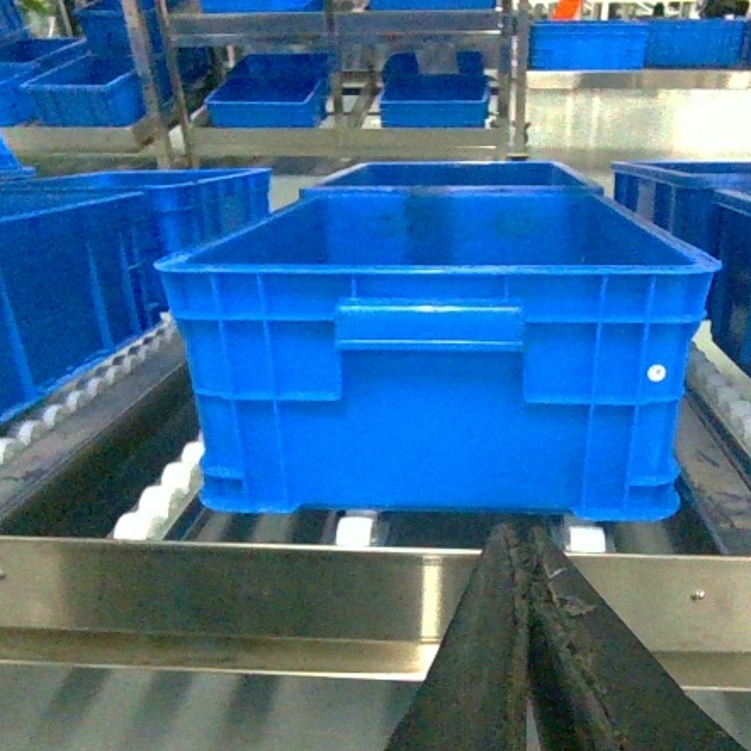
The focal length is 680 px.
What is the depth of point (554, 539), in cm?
44.5
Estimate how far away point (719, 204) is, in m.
0.748
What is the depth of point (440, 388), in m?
0.400
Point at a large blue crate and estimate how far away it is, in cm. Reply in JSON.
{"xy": [466, 349], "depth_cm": 37.0}
